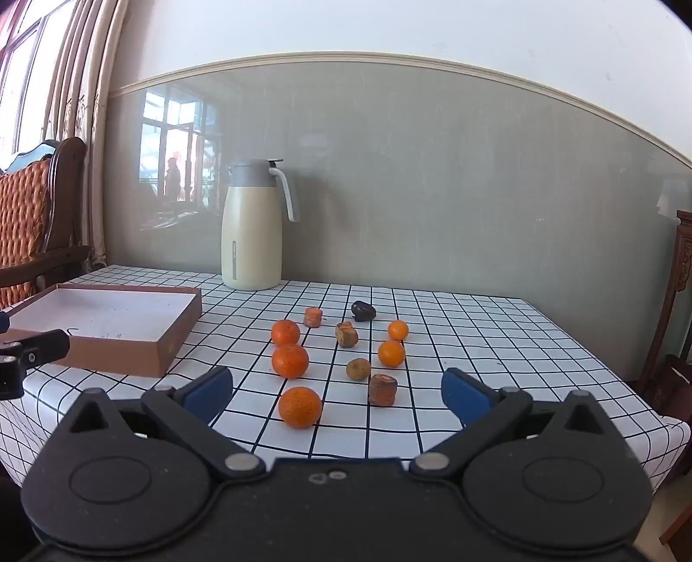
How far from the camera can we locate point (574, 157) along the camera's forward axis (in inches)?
24.92

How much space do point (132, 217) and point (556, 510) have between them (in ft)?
3.41

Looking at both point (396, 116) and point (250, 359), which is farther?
point (396, 116)

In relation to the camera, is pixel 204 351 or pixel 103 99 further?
pixel 103 99

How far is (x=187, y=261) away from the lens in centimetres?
81.3

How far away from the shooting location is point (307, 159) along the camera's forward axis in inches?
28.15

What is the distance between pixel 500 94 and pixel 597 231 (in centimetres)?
45.9

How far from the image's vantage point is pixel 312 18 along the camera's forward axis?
2.017 feet

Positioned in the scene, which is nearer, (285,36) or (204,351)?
(204,351)

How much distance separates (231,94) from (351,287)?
1.919 ft

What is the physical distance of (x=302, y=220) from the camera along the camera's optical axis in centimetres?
75.6

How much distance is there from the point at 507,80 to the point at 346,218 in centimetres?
56.3

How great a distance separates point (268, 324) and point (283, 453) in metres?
0.28

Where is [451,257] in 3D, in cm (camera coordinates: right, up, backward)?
(26.6, 8.8, -74.5)

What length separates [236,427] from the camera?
0.27 metres

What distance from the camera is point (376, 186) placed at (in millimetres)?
718

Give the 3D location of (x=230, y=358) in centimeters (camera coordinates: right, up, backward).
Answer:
(-14.2, -8.3, -39.5)

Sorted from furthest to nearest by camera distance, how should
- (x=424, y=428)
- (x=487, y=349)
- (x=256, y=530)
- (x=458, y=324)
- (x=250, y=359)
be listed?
1. (x=458, y=324)
2. (x=487, y=349)
3. (x=250, y=359)
4. (x=424, y=428)
5. (x=256, y=530)

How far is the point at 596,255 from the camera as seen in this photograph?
2.278 ft

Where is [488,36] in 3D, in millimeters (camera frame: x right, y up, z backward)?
(392, 682, -579)

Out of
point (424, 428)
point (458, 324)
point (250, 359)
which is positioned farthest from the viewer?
point (458, 324)

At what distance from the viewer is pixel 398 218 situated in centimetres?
73.3

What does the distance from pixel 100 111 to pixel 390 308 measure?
1.01m
